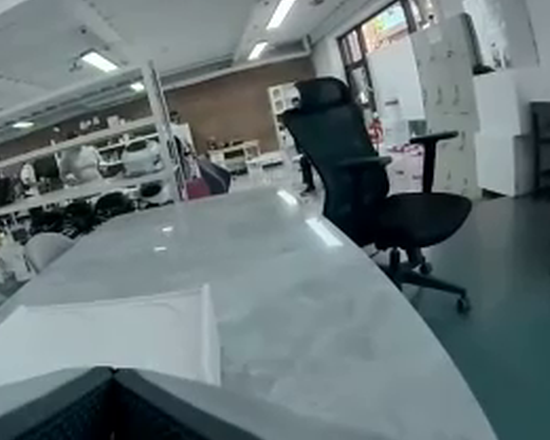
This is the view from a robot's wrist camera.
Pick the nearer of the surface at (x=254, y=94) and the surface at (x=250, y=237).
the surface at (x=250, y=237)
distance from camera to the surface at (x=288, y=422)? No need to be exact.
8 centimeters
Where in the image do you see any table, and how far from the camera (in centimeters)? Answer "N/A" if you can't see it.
(x=318, y=316), 41 centimeters
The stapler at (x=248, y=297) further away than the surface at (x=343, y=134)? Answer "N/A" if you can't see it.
N/A
